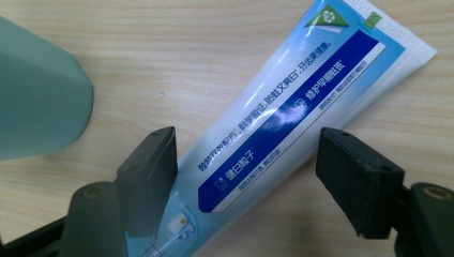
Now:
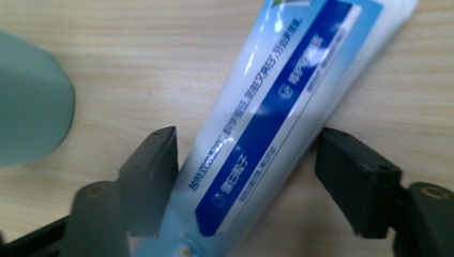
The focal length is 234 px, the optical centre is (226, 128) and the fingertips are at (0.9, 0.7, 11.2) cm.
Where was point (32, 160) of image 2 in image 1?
[50, 152]
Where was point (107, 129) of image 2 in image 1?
[122, 124]
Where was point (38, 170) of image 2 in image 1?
[56, 162]
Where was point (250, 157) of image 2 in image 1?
[256, 154]
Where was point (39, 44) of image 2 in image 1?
[63, 47]
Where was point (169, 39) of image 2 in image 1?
[182, 44]
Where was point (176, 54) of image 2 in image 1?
[187, 57]
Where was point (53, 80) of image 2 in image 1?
[73, 79]
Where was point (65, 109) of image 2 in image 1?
[84, 106]
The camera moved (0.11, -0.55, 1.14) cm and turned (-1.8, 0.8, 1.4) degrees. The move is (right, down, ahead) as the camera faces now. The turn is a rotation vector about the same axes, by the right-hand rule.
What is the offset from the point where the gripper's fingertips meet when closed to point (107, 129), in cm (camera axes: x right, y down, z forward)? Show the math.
Match in image 1: (122, 124)
Lens distortion: small
Without the rotation = (122, 124) rotated by (1.8, -0.8, -1.4) degrees = (118, 119)
Shift in x = 118 − 107 = 11 px
Pixels from centre = 118 − 226 = -108 px
Depth = (focal length × move right − pixels from centre × move ahead) ÷ shift = (234 × 0.11 − (-108) × 1.14) ÷ 11 = (25.74 − (-123.12)) ÷ 11 = 148.86 ÷ 11 = 13.5 cm
Right of the camera = (x − centre x) × depth ÷ focal length = (107 − 226) × 13.5 ÷ 234 = -6.9 cm
Down from the camera = (y − centre y) × depth ÷ focal length = (129 − 128) × 13.5 ÷ 234 = 0.1 cm
Offset = (right, down, depth) − fingertips = (-6.9, 0.1, 13.5) − (0.9, 0.7, 11.2) = (-7.8, -0.6, 2.3) cm
Between the fingers? no
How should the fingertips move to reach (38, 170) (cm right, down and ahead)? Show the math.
Match in image 1: (56, 162)
Lens distortion: small
Without the rotation = (56, 162) rotated by (1.8, -0.8, -1.4) degrees = (53, 159)
Shift in x = 53 − 38 = 15 px
Pixels from centre = 53 − 226 = -173 px
Depth = (focal length × move right − pixels from centre × move ahead) ÷ shift = (234 × 0.11 − (-173) × 1.14) ÷ 15 = (25.74 − (-197.22)) ÷ 15 = 222.96 ÷ 15 = 14.9 cm
Right of the camera ≈ -12.2 cm
Down from the camera ≈ 2.8 cm
Offset = (right, down, depth) − fingertips = (-12.2, 2.8, 14.9) − (0.9, 0.7, 11.2) = (-13.1, 2.1, 3.7) cm
Between the fingers? no
